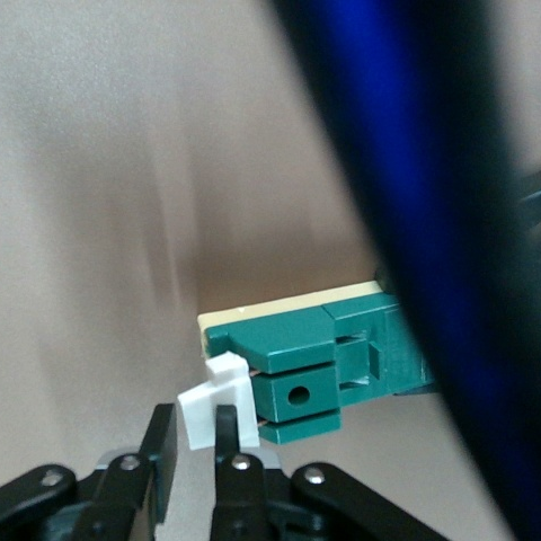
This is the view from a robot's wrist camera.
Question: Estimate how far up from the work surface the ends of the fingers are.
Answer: I'd estimate 4.3 centimeters.

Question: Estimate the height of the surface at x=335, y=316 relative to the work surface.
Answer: It's 2.7 centimeters up.

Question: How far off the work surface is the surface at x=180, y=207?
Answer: It's 0.0 centimeters up.

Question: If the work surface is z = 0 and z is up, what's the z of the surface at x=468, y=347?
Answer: Its height is 3.0 centimeters.

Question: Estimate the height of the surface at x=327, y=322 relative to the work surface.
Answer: Its height is 2.9 centimeters.

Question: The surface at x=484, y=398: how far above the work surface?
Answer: Its height is 3.1 centimeters.

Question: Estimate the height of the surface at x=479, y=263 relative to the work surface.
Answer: It's 2.6 centimeters up.

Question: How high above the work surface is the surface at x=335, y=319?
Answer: Its height is 2.8 centimeters.

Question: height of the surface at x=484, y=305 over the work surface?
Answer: Its height is 2.9 centimeters.

